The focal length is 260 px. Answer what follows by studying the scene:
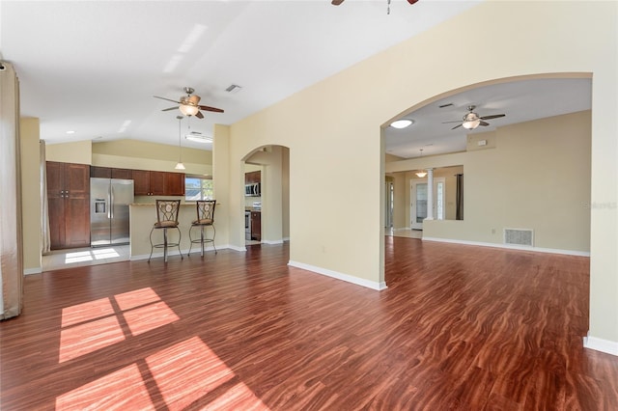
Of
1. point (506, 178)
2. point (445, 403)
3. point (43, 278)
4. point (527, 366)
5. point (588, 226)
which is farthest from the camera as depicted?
point (506, 178)

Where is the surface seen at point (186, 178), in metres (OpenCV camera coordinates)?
(-4.24, -0.92, 8.96)

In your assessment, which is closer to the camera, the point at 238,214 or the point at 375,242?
the point at 375,242

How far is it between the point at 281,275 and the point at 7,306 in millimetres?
3051

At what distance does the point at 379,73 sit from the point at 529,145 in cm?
526

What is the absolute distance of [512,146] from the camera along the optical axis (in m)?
6.55

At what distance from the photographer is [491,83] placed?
2.61 meters

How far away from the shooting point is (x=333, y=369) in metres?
1.80

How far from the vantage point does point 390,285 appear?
367cm

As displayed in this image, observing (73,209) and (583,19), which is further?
(73,209)

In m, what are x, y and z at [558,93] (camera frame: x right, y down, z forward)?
(4.42, -1.99, 4.57)

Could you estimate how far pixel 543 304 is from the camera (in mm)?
2971

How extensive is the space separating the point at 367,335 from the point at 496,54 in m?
2.92

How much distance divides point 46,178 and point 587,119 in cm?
1227

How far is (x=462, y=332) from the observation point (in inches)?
91.7

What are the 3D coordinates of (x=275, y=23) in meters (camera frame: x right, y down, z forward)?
(-0.37, -2.00, 2.83)

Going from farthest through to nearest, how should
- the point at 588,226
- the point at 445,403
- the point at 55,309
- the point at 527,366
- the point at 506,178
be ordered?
1. the point at 506,178
2. the point at 588,226
3. the point at 55,309
4. the point at 527,366
5. the point at 445,403

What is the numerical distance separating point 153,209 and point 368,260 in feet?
15.3

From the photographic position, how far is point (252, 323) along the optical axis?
8.14ft

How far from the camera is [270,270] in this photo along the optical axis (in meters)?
4.49

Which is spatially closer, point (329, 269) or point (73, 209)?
point (329, 269)

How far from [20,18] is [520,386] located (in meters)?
4.69

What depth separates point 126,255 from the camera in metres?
5.69
